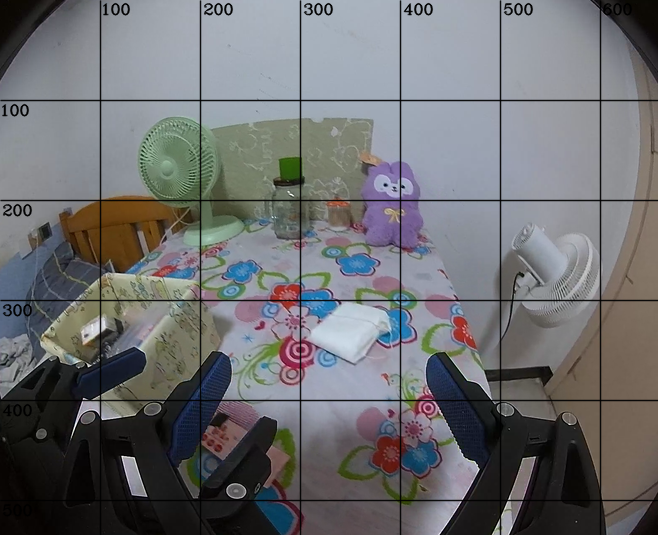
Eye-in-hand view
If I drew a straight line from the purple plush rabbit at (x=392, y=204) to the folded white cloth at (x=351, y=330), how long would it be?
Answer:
340 millimetres
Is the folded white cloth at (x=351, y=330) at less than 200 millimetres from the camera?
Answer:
no
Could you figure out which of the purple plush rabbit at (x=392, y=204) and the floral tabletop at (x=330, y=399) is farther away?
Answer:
the purple plush rabbit
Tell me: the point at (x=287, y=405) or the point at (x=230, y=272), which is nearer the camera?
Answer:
the point at (x=287, y=405)
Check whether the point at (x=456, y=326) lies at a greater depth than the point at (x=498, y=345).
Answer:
no
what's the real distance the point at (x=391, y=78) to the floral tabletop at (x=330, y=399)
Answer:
674 millimetres
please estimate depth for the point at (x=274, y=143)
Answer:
622 millimetres
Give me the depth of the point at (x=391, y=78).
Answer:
500 millimetres
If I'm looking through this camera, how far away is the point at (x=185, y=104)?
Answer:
569 millimetres
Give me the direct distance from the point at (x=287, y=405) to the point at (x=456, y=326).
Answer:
257 millimetres
